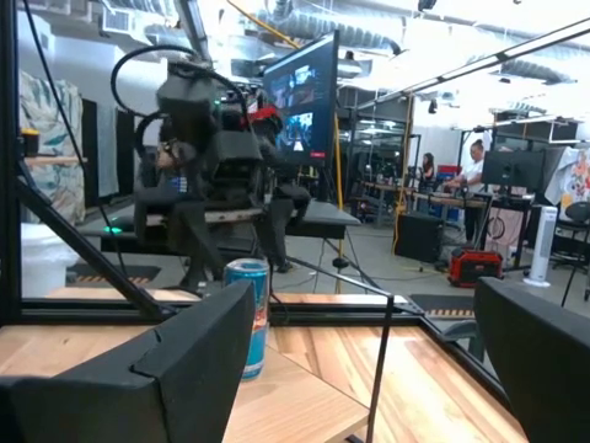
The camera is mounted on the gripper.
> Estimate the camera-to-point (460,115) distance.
approx. 17.7 feet
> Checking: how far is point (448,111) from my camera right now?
approx. 17.7 feet
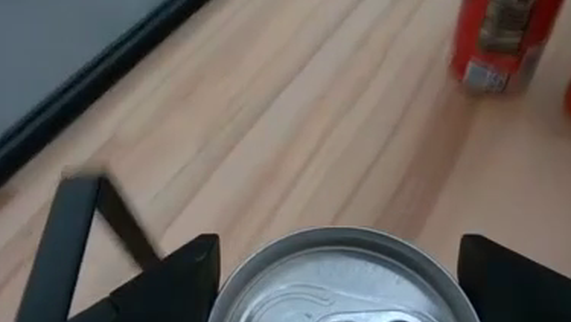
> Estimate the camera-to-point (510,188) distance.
approx. 1.1 feet
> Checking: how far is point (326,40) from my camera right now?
approx. 1.4 feet
